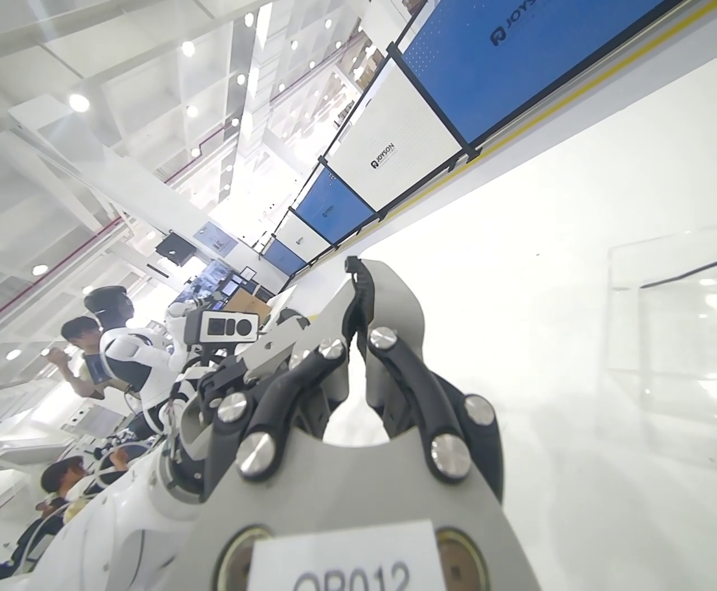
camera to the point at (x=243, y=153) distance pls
565cm
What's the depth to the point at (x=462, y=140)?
214cm
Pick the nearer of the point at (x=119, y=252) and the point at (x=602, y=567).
the point at (x=602, y=567)
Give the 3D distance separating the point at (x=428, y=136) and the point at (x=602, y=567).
258cm
